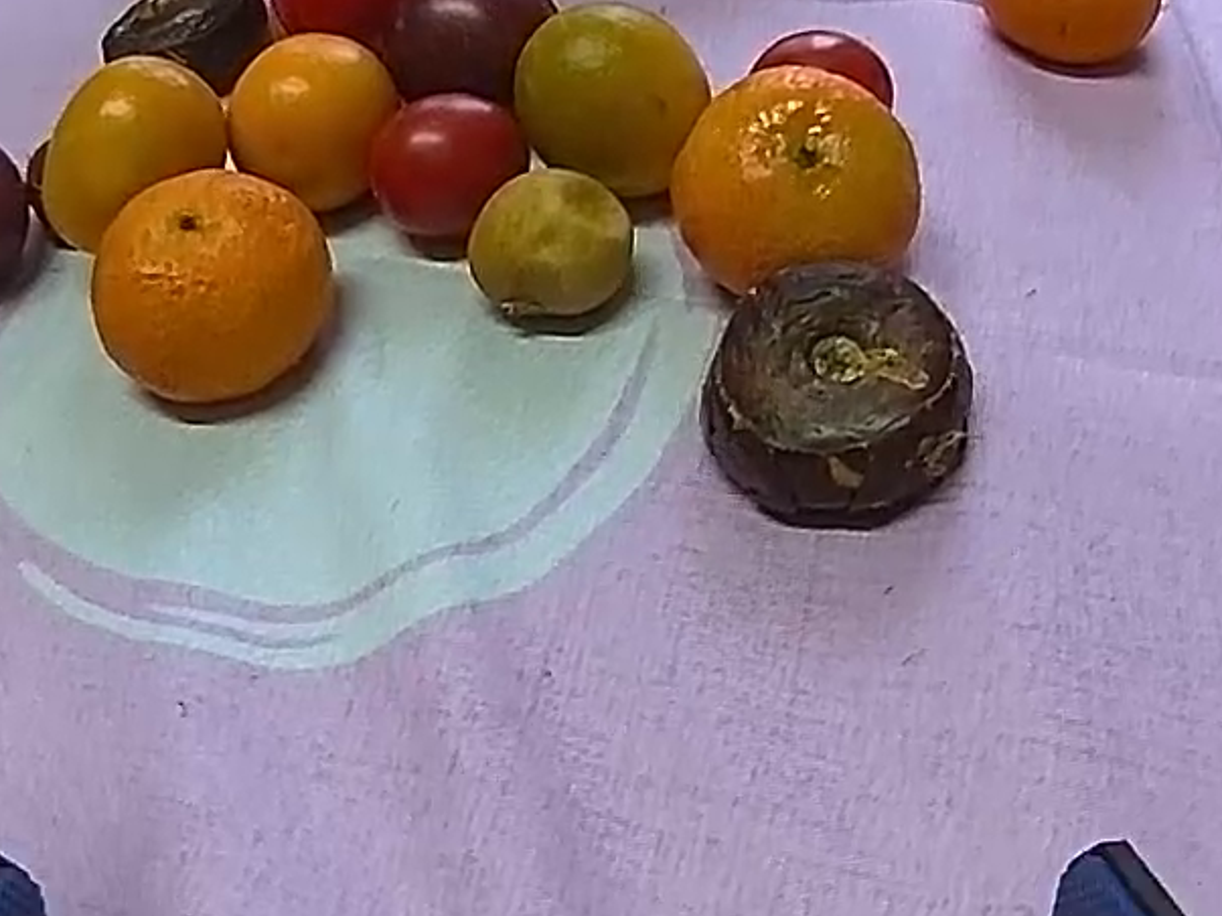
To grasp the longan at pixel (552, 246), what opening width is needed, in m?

Around 0.030 meters across.

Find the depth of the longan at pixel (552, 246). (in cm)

Approximately 21.1 centimeters.

